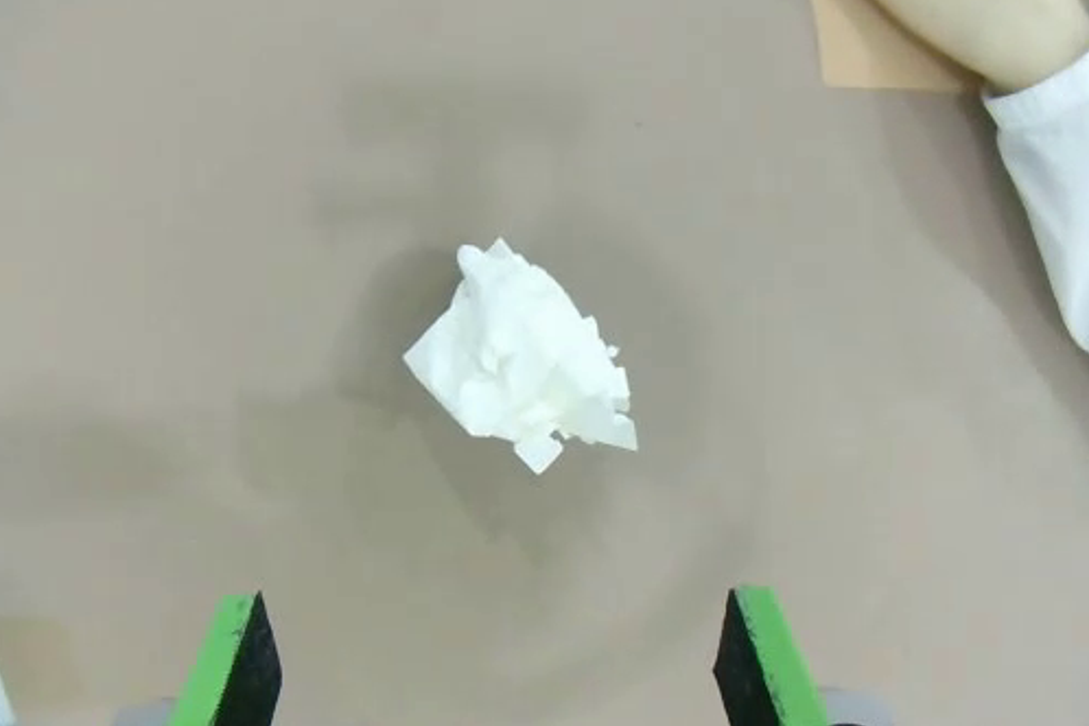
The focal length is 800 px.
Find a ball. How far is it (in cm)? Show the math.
Position in the image: (517, 383)
Edges: (465, 430), (580, 316)
Size in the image = sqrt((580 - 465)**2 + (430 - 316)**2) = 162 px
True size ~ 4.6 cm
Distance from the camera = focal length * true size / size in the image = 800 * 4.6 / 162 = 22.7 cm
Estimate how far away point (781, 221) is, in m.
0.266
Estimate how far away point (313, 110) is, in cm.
24.5
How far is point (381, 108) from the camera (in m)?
0.247
